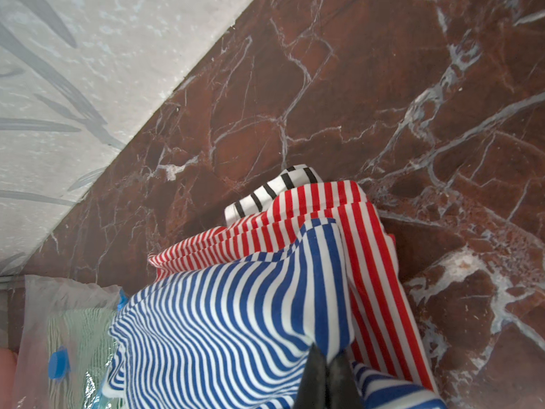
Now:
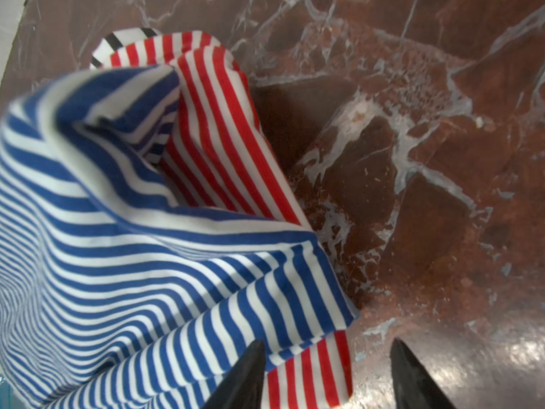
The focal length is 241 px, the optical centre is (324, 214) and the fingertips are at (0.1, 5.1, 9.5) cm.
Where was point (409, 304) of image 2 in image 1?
out of view
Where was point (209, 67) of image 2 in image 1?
[366, 224]
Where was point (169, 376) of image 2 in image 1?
out of view
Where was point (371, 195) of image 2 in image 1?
[469, 327]
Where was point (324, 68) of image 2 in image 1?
[438, 221]
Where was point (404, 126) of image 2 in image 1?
[503, 284]
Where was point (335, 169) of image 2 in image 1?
[438, 298]
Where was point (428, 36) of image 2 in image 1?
[529, 226]
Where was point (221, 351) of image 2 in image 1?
out of view
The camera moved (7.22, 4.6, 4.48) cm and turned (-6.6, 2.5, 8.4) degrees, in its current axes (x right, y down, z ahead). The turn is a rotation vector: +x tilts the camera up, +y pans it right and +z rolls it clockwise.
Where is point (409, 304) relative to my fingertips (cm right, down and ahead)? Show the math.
In image 1: out of view, so can't triangulate
Depth ≈ 12.0 cm
Right of the camera ≈ 4.2 cm
Down from the camera ≈ 4.2 cm
Offset = (right, down, depth) - fingertips = (4.2, 4.2, 12.0) - (0.1, 5.1, 9.5) = (4.1, -0.9, 2.5) cm
Would closing now pinch that exact spot? no
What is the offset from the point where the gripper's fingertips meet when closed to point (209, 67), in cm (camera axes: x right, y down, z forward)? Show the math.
In image 1: (366, 224)
Lens distortion: small
Without the rotation = (366, 224) rotated by (6.6, -2.5, -8.4) degrees = (354, 191)
Shift in x = 354 - 209 = 145 px
Pixels from centre = 354 - 324 = 30 px
Depth = (focal length · move right - pixels from centre · move ahead) / shift = (241 · 7.22 - 30 · 4.48) / 145 = (1740.02 - 134.4) / 145 = 1605.62 / 145 = 11.1 cm
Right of the camera ≈ -5.3 cm
Down from the camera ≈ -6.3 cm
Offset = (right, down, depth) - fingertips = (-5.3, -6.3, 11.1) - (0.1, 5.1, 9.5) = (-5.4, -11.4, 1.6) cm
Would closing now pinch that exact spot? no
